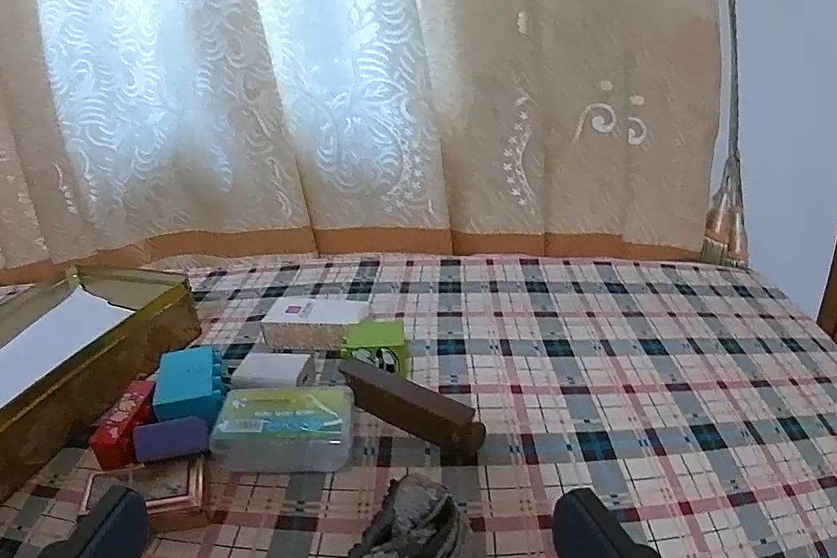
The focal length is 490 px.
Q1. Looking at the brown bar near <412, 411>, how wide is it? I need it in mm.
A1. It's about 29 millimeters across.

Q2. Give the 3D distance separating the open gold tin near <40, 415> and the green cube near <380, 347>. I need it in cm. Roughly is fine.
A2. That's roughly 23 centimeters.

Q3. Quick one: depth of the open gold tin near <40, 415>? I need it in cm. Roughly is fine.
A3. It's 28 centimeters away.

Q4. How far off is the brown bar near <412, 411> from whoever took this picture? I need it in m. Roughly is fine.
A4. Close to 0.28 meters.

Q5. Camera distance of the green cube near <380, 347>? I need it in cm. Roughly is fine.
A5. Roughly 32 centimeters.

